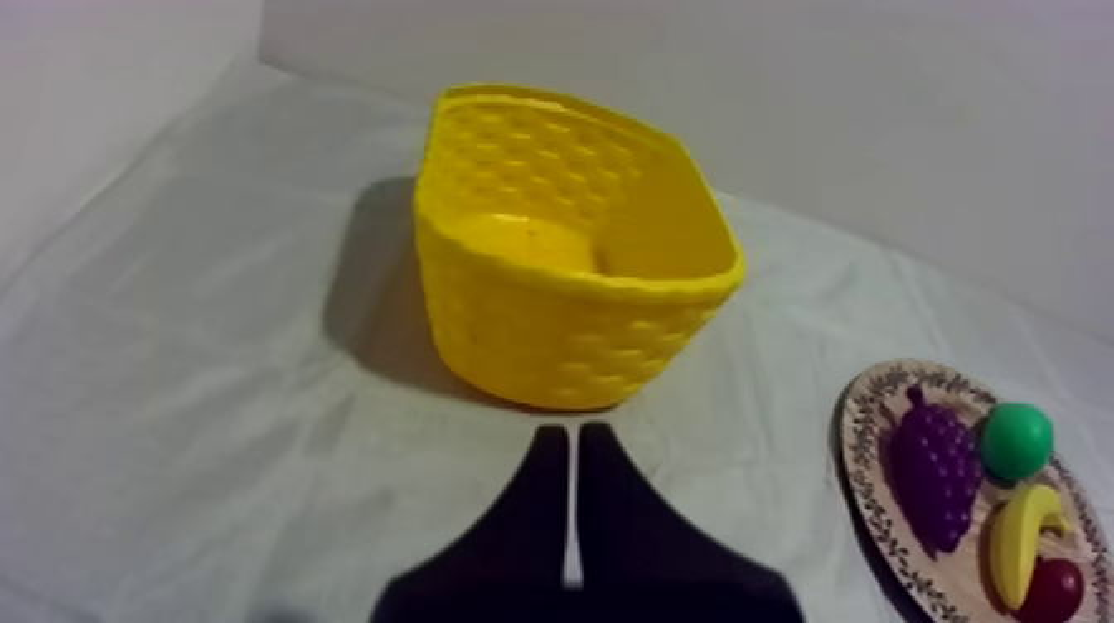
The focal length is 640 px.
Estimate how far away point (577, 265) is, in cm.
51.1
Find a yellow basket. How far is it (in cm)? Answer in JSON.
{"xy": [547, 309], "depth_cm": 31.2}
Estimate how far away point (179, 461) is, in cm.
28.1
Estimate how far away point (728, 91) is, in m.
0.637
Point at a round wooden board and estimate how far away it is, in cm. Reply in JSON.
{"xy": [945, 582], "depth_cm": 34.3}
